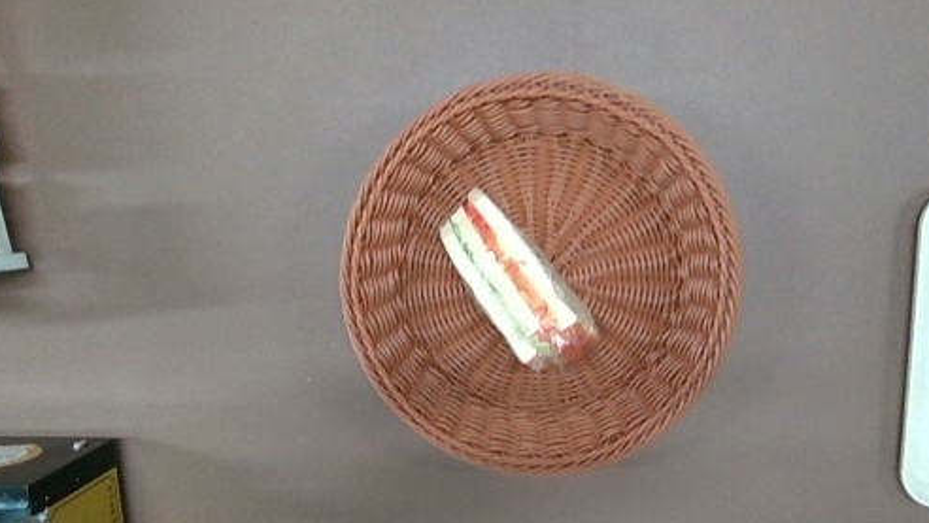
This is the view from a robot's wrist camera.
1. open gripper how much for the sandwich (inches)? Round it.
Approx. 2 inches.
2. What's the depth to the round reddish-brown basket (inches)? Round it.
Approx. 23 inches.
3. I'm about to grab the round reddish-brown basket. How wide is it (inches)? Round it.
Approx. 11 inches.
